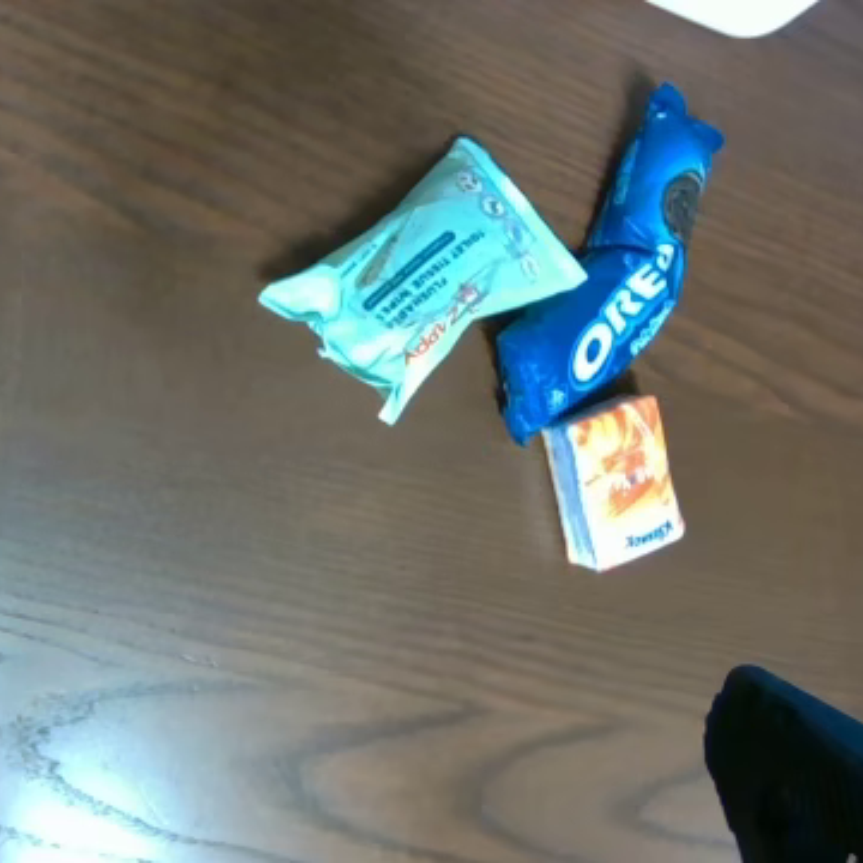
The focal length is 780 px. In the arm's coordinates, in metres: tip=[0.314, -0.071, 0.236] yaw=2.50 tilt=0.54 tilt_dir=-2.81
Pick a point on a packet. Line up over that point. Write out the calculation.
Packet: at (463, 255)
Where the gripper would land: (144, 503)
Gap right in the image ≈ 0.122 m
Gap up in the image ≈ 0.104 m
Image right, in the arm's axes = (cos(yaw), sin(yaw)) = (cos(2.50), sin(2.50)) = (-0.801, 0.598)
Image up, in the arm's axes = (-sin(yaw), cos(yaw)) = (-0.598, -0.801)
Move = gap right × image right + gap up × image up = 0.122 × (-0.801, 0.598) + 0.104 × (-0.598, -0.801) = (-0.160, -0.010) m
Goal = tip + move = (0.314, -0.071) + (-0.160, -0.010) = (0.154, -0.081) m
Distance to move = √((-0.160)² + (-0.010)²) = 0.160 m
Lined up to begin with (within 0.02 m)? 0.160 ≥ 0.02, so no
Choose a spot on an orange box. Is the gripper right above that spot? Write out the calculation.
Orange box: at (619, 507)
Where the gripper would land: (144, 503)
Gap right in the image ≈ 0.213 m
Gap up in the image ≈ -0.003 m
Image right, in the arm's axes = (cos(yaw), sin(yaw)) = (cos(2.50), sin(2.50)) = (-0.801, 0.598)
Image up, in the arm's axes = (-sin(yaw), cos(yaw)) = (-0.598, -0.801)
Move = gap right × image right + gap up × image up = 0.213 × (-0.801, 0.598) + (-0.003) × (-0.598, -0.801) = (-0.169, 0.130) m
Goal = tip + move = (0.314, -0.071) + (-0.169, 0.130) = (0.145, 0.059) m
Distance to move = √((-0.169)² + 0.130²) = 0.213 m
Lined up (within 0.02 m)? 0.213 ≥ 0.02, so no
